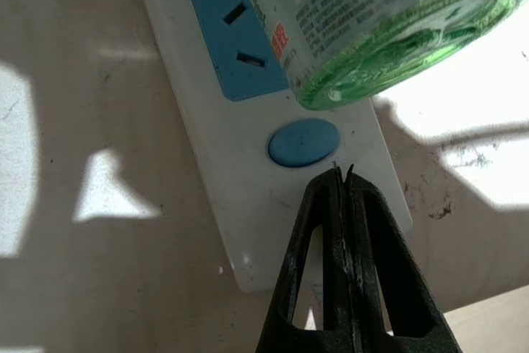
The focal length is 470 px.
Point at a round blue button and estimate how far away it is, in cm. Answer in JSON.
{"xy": [303, 142], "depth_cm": 14.9}
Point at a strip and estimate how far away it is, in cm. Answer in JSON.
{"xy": [242, 176], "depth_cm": 14.2}
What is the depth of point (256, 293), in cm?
14.2
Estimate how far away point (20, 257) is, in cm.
12.1
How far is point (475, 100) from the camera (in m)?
0.188
